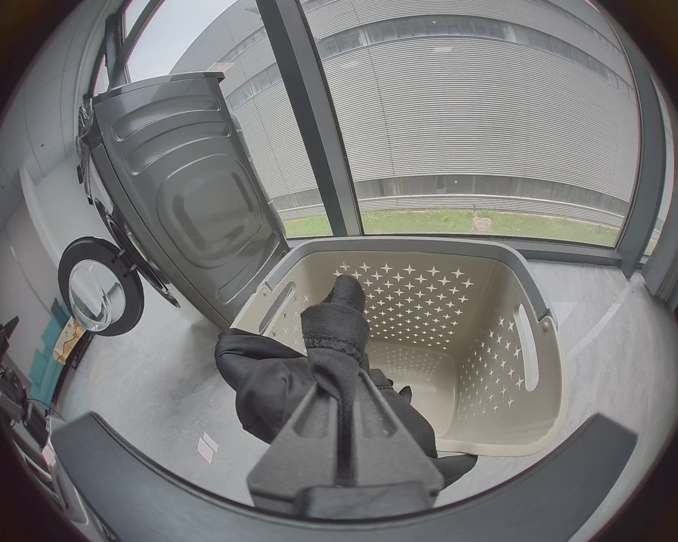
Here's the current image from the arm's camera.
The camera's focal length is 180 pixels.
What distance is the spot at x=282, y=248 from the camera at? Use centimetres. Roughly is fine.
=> around 64 cm
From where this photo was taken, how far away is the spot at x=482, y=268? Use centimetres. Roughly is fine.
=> around 23 cm
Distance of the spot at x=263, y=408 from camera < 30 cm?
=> yes
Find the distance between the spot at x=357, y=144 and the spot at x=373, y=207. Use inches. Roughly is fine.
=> around 10 in
